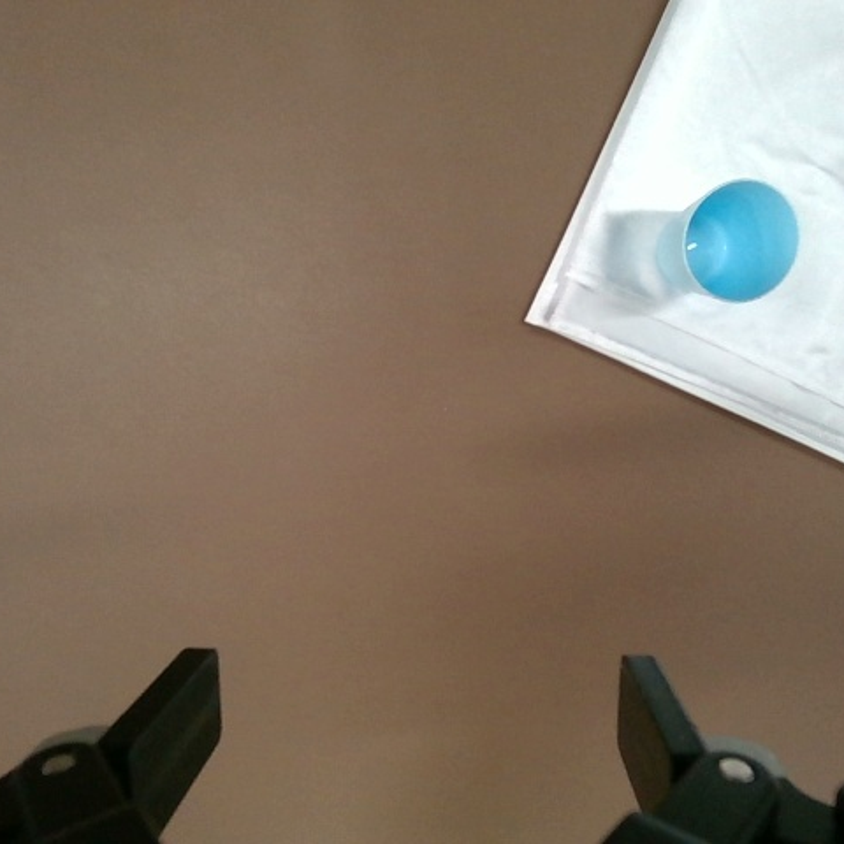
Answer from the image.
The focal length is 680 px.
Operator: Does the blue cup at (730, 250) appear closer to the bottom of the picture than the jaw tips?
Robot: No.
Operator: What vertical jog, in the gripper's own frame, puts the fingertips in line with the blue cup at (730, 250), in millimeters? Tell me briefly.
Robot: The gripper should go 164 mm up.
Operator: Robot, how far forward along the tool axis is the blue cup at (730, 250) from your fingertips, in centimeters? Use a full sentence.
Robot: The forward offset of the blue cup at (730, 250) from the gripper's fingertips along the tool axis is 35.2 cm.
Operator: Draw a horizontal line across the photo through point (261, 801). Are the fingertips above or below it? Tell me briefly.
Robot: In the photo, the fingertips are above point (261, 801).
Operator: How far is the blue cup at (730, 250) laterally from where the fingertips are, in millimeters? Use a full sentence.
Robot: The TCP must translate sideways to align with the blue cup at (730, 250), by 206 mm to the right.
